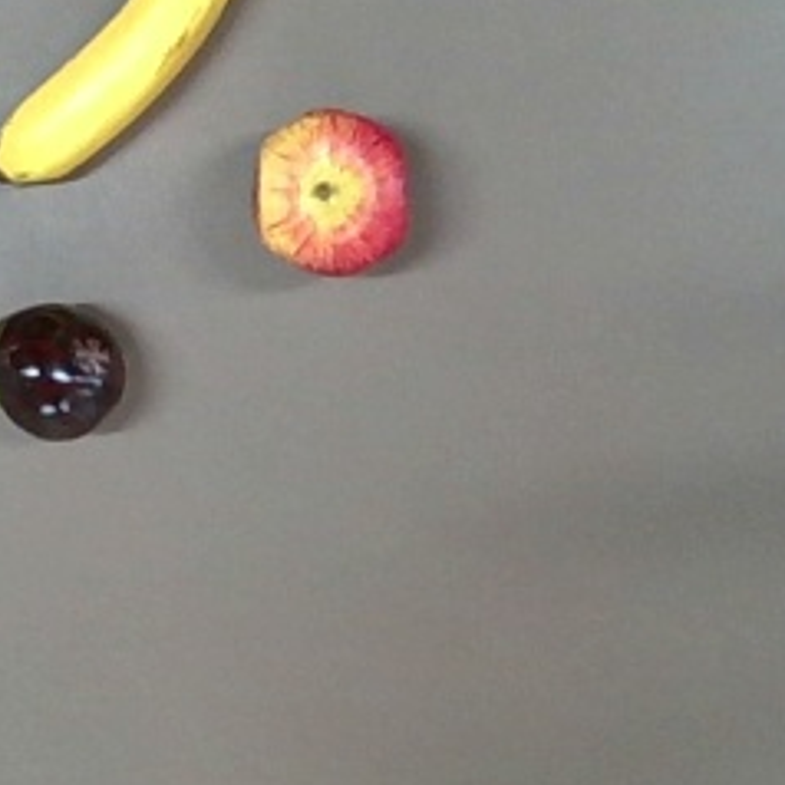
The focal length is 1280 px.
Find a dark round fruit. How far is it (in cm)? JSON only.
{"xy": [57, 371], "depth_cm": 55.5}
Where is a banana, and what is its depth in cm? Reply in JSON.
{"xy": [77, 113], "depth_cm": 55.1}
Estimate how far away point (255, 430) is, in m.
0.605
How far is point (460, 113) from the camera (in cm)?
57.6
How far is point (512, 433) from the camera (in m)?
0.599
